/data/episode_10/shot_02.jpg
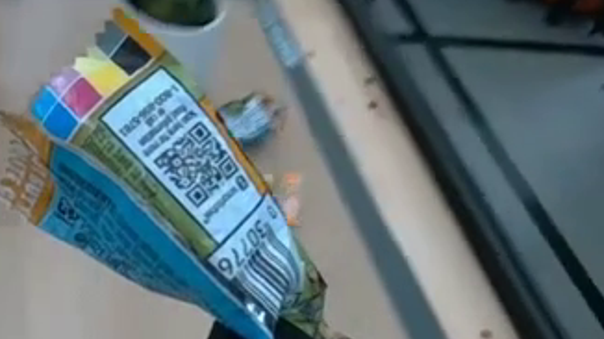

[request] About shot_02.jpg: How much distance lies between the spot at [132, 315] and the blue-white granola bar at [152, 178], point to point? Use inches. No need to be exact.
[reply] It's about 10 inches.
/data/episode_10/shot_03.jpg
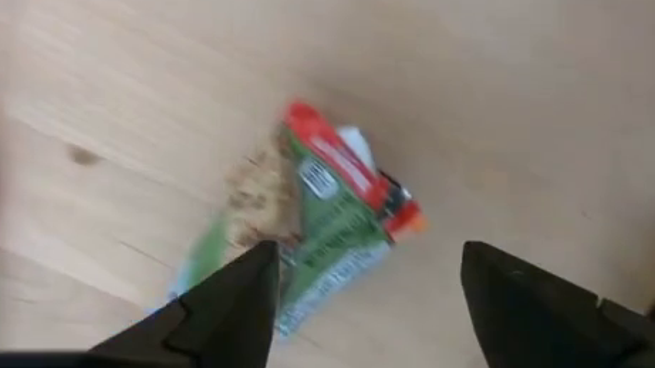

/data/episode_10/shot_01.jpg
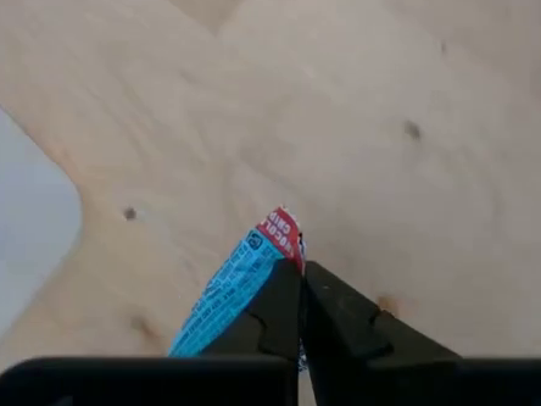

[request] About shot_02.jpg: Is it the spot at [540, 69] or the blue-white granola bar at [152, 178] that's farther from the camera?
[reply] The spot at [540, 69] lies farther out.
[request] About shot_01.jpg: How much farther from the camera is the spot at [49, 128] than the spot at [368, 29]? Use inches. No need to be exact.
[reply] Something like 1 inch.
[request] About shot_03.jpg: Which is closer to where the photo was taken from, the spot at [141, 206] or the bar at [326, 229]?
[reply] The bar at [326, 229] is closer to the camera.
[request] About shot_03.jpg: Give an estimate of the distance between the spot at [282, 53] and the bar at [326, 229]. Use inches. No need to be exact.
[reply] They're about 2 inches apart.
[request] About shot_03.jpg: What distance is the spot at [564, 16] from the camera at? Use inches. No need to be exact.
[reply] Somewhere near 5 inches.
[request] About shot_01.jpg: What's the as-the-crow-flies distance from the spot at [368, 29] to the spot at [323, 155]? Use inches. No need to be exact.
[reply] I get 2 inches.
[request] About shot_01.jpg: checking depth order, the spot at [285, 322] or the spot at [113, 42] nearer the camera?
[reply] It's the spot at [285, 322].
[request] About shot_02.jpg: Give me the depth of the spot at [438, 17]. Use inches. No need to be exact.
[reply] I'd estimate 98 inches.
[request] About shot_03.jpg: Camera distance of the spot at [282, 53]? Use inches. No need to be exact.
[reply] I'd estimate 5 inches.
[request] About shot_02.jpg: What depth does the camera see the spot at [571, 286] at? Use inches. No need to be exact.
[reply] Estimated at 68 inches.
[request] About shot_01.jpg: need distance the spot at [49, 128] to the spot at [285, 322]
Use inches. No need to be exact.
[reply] approx 7 inches
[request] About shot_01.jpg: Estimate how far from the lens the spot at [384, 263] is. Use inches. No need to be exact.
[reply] Roughly 6 inches from the viewpoint.
